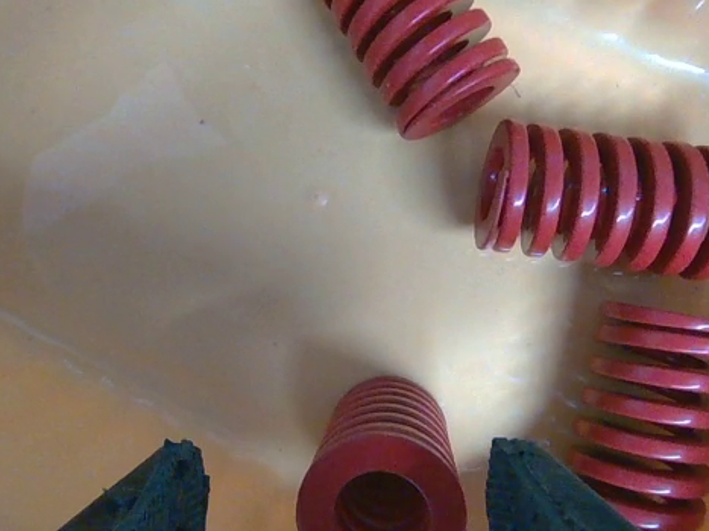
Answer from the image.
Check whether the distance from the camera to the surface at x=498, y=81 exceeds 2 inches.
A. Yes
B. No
A

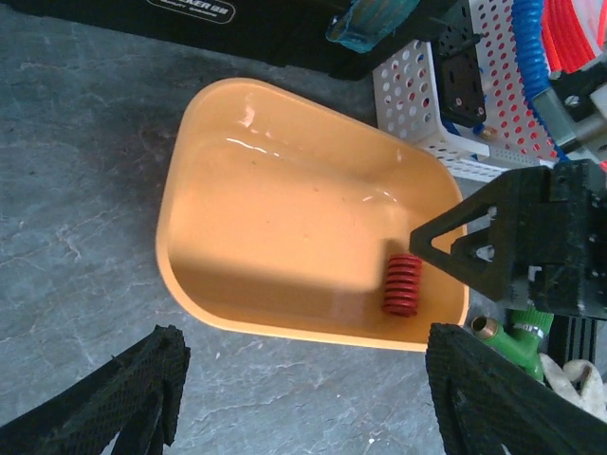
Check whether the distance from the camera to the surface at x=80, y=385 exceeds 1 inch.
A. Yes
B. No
A

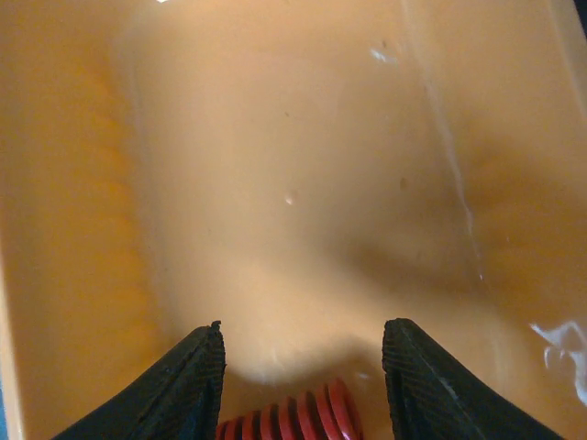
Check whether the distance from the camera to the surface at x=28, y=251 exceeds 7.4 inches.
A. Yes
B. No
B

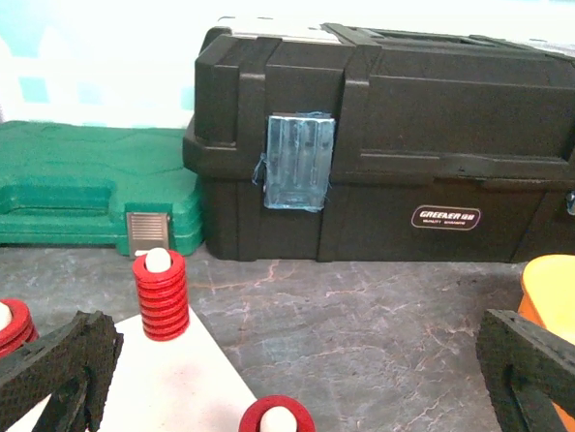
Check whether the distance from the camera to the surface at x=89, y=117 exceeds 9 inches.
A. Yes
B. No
A

